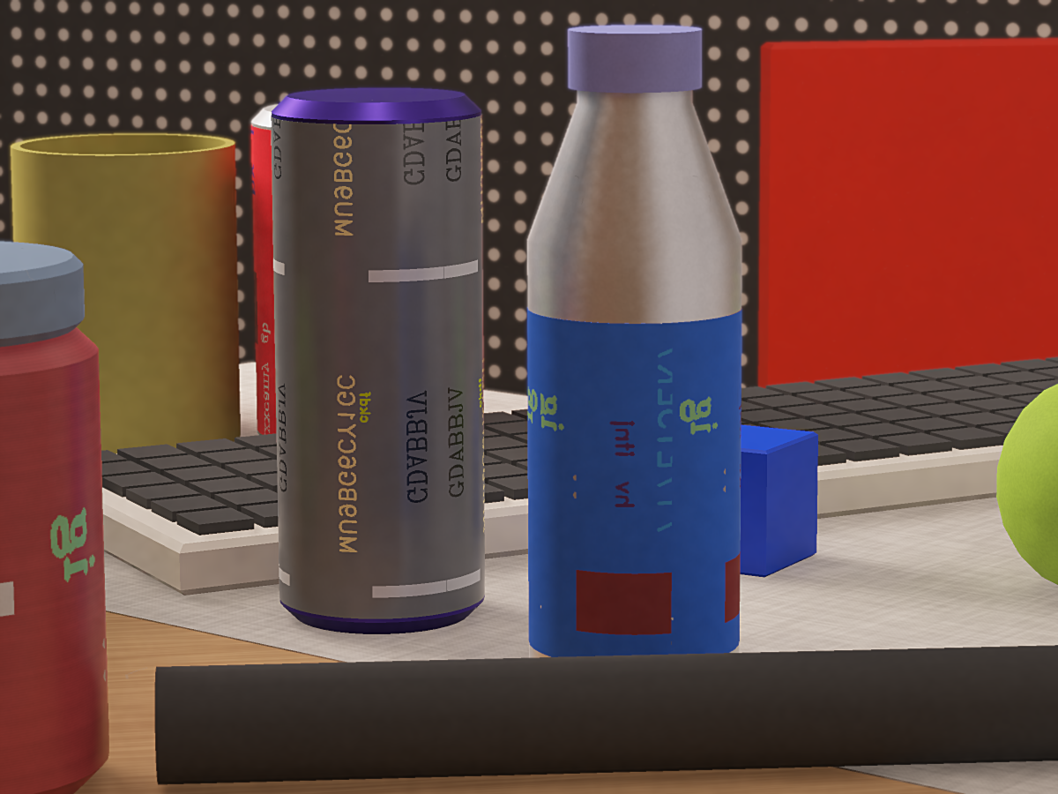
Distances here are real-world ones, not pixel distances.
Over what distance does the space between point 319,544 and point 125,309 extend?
0.809 feet

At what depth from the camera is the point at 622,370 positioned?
0.728 m

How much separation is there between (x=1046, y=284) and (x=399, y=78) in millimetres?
1862

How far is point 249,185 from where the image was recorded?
490.3 cm

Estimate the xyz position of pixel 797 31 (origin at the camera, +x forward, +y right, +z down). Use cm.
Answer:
(449.6, 36.6, -49.9)

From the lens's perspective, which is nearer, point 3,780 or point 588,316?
point 3,780

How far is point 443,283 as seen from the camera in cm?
81.8

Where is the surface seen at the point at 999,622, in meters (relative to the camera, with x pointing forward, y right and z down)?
(0.841, 0.120, 0.057)

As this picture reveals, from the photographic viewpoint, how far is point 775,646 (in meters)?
0.818

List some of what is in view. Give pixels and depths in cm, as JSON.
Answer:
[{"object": "mug", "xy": [145, 273], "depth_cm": 105.2}]

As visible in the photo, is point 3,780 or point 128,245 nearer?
point 3,780

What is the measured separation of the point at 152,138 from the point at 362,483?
323 mm

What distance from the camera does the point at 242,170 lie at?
16.092ft

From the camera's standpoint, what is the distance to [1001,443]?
3.285 ft

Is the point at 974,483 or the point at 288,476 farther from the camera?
the point at 974,483

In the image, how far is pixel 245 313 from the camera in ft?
16.213

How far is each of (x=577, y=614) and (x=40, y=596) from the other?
0.130 m

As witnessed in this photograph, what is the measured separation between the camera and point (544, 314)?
737 millimetres
